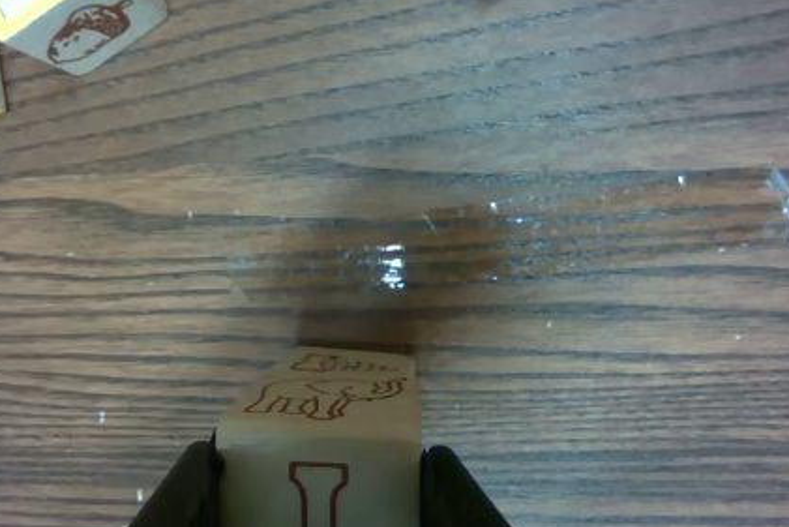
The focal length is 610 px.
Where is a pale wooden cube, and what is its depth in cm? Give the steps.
Location: (319, 434)
Edges: (223, 472), (418, 472)
Span in pixels = 418 - 223 = 195 px
Physical span ≈ 2.7 cm
Depth = focal length * physical span / span in pixels = 610 * 2.7 / 195 = 8.4 cm
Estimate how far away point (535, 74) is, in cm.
14.0
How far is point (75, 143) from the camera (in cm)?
15.8
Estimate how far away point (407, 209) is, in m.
0.146
